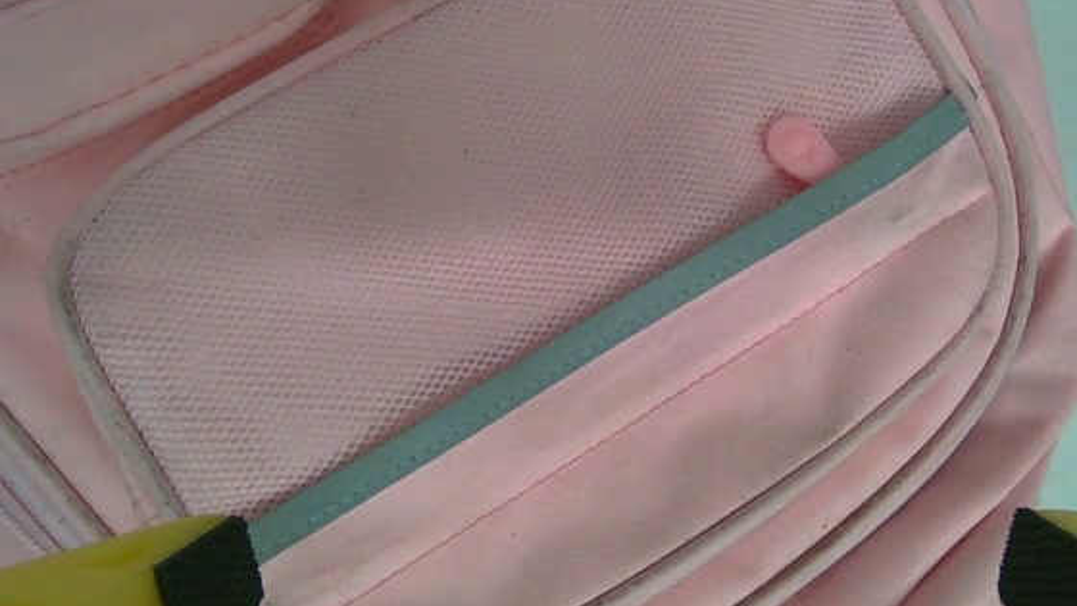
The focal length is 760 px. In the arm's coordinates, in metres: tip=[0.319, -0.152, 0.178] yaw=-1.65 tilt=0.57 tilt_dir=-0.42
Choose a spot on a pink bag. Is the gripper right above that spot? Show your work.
Pink bag: pixel (604, 310)
Spot straight below the gripper: (552, 448)
Error right in the image ≈ 0.012 m
Error up in the image ≈ 0.033 m
Image right, in the arm's axes = (cos(yaw), sin(yaw)) = (cos(-1.65), sin(-1.65)) = (-0.079, -0.997)
Image up, in the arm's axes = (-sin(yaw), cos(yaw)) = (0.997, -0.079)
Move = error right · image right + error up · image up = 0.012 · (-0.079, -0.997) + 0.033 · (0.997, -0.079) = (0.032, -0.015) m
Goal = tip + move = (0.319, -0.152) + (0.032, -0.015) = (0.351, -0.167) m
Distance to move = √(0.032² + (-0.015)²) = 0.035 m
Lined up (within 0.02 m)? 0.035 ≥ 0.02, so no
